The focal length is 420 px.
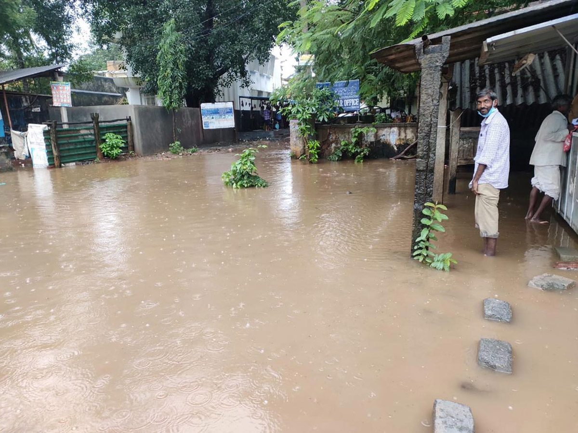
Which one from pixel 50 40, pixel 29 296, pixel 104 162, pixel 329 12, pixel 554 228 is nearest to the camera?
pixel 29 296

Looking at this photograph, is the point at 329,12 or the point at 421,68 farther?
the point at 329,12

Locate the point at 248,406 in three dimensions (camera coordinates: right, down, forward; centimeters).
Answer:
(-25, 119, 262)

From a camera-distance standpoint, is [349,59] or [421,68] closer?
[421,68]

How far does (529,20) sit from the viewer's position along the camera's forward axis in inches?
175

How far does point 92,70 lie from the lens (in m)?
20.8

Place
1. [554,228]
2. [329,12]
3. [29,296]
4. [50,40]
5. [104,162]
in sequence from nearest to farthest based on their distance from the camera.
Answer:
1. [29,296]
2. [554,228]
3. [329,12]
4. [104,162]
5. [50,40]

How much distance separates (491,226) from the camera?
4.70 metres

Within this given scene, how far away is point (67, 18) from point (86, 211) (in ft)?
51.8

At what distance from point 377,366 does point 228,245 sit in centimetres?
309

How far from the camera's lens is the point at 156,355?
124 inches

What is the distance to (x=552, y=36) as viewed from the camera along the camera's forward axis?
5238 mm

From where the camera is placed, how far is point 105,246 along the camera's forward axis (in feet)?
18.7

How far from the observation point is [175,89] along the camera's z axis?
17469 millimetres

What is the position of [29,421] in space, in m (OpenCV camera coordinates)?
(-1.56, 1.24, 2.53)

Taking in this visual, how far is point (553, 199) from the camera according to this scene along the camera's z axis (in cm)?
605

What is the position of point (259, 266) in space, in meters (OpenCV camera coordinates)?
(-0.34, 0.57, 4.84)

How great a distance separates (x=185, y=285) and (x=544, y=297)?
11.3ft

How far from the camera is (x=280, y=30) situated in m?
20.2

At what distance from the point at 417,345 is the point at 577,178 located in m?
3.59

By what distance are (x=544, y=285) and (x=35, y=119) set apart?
19.3m

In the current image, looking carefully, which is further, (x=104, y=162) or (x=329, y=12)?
(x=104, y=162)

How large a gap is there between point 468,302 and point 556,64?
6.61m
